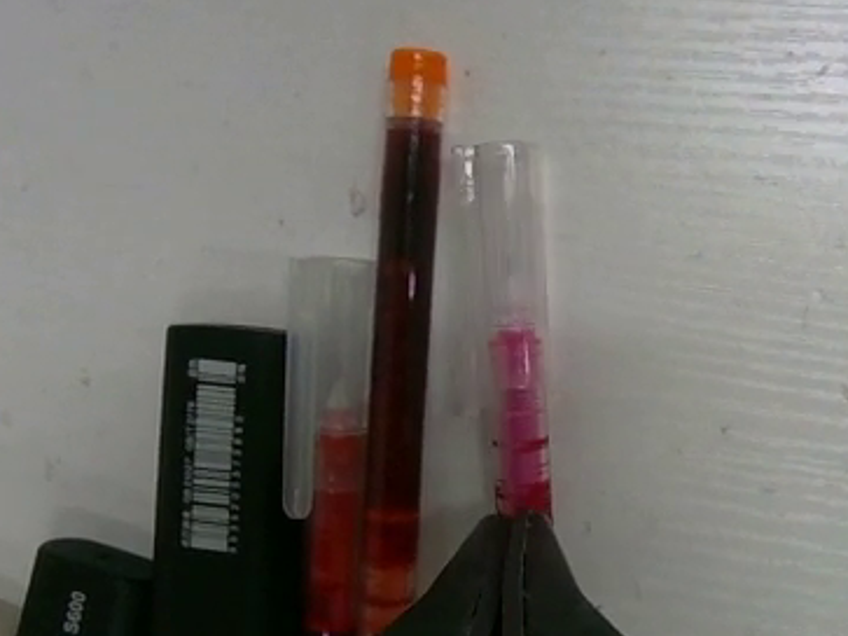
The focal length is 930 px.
[INFO] end effector approach offset of the pink pen @ (494, 171): 48 mm
[INFO] lateral gap from the gripper to the pink pen @ (494, 171): left 4 mm
